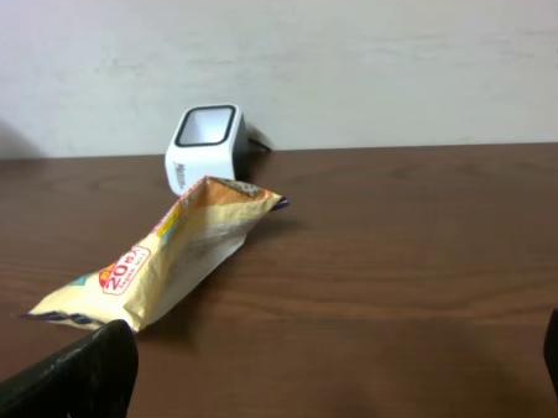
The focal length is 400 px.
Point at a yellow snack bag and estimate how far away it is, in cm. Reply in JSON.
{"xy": [134, 290], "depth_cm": 27.8}
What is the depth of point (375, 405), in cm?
25.7
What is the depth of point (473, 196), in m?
0.465
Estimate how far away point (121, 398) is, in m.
0.086
